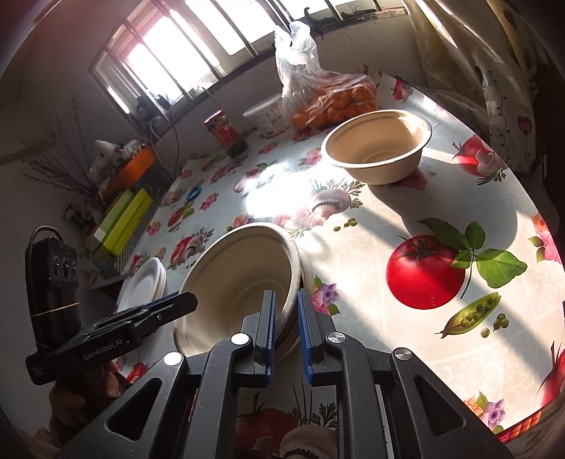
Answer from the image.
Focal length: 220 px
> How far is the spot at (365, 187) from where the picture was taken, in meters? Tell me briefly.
Relative to the camera, the spot at (365, 187) sits at a depth of 0.238 meters.
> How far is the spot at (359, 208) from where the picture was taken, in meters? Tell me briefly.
Relative to the camera, the spot at (359, 208) sits at a depth of 0.225 meters.
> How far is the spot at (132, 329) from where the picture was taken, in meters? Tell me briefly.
Relative to the camera, the spot at (132, 329) sits at a depth of 0.112 meters.
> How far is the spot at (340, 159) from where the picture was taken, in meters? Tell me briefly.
Relative to the camera, the spot at (340, 159) sits at a depth of 0.242 meters.
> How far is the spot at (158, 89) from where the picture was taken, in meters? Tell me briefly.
Relative to the camera, the spot at (158, 89) sits at a depth of 0.618 meters.
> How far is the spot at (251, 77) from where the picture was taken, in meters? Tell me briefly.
Relative to the camera, the spot at (251, 77) sits at a depth of 0.535 meters.
